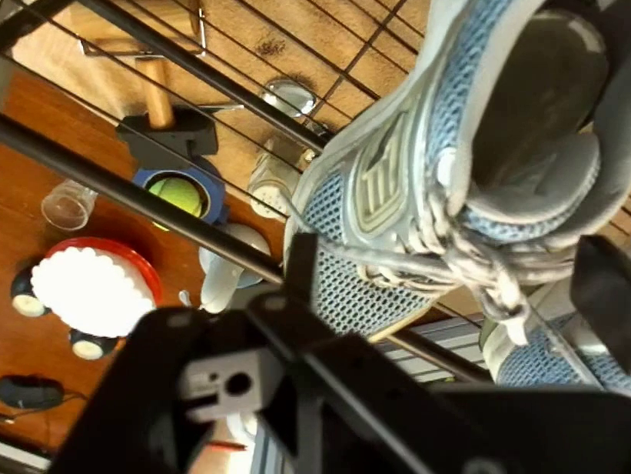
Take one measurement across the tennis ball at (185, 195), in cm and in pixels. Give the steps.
Real size ≈ 5.6 cm
Opposite edges: (158, 180), (201, 204)
Size in the image = √((201 - 158)² + (204 - 180)²) = 49 px
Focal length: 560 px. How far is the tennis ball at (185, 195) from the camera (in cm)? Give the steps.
Distance = focal length · real size / size in the image = 560 · 5.6 / 49 = 64.0 cm
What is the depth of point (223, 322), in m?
0.12
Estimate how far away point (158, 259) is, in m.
0.76
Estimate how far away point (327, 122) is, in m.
0.62
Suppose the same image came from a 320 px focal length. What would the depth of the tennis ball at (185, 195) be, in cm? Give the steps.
Distance = focal length · real size / size in the image = 320 · 5.6 / 49 = 36.6 cm
